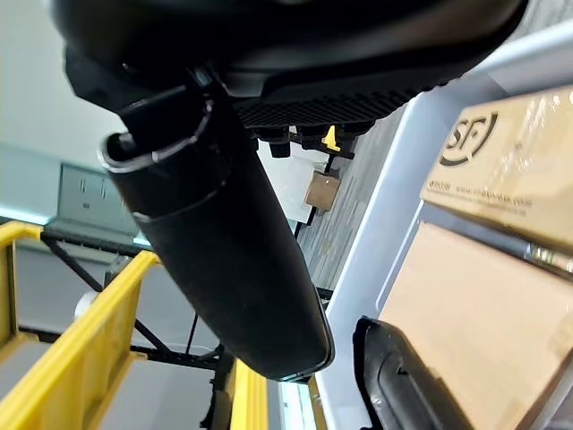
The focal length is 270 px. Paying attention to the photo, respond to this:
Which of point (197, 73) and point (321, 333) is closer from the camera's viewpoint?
point (197, 73)

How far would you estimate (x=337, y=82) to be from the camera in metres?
0.055

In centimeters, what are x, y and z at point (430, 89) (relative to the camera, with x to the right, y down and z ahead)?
(3.3, -3.0, 6.1)

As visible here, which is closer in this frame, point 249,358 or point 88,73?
point 88,73

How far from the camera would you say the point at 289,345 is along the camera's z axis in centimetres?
8.3

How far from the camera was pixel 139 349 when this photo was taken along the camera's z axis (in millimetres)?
995

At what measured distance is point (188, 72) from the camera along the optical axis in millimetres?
48

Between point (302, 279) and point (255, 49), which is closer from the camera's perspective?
point (255, 49)

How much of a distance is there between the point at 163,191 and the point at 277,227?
2.8 cm

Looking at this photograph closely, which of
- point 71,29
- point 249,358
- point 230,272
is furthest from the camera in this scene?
point 249,358

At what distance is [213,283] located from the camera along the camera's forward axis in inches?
2.58

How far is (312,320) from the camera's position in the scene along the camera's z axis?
3.33 inches

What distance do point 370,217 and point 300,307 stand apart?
0.416 meters

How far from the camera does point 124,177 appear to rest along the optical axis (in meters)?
0.050

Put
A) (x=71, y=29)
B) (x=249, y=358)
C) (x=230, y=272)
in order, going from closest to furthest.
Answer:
1. (x=71, y=29)
2. (x=230, y=272)
3. (x=249, y=358)

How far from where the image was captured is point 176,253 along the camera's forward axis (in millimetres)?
60

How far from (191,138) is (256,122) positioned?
29 mm

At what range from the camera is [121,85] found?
0.047m

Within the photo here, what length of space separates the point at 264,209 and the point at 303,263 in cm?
2.4

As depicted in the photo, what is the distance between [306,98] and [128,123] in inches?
1.45

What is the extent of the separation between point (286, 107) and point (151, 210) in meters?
0.038

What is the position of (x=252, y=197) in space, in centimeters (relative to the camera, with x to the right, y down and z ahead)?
(-0.7, -0.6, 6.0)

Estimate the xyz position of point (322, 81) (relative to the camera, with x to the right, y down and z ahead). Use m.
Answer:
(0.008, -0.028, 0.054)
